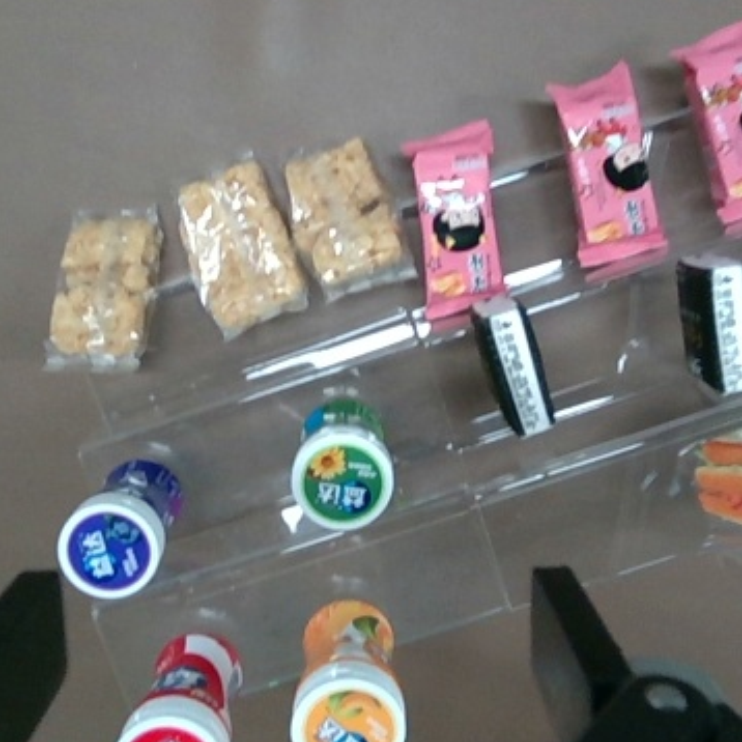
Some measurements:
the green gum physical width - 2.2 in.
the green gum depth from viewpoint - 17.1 in.
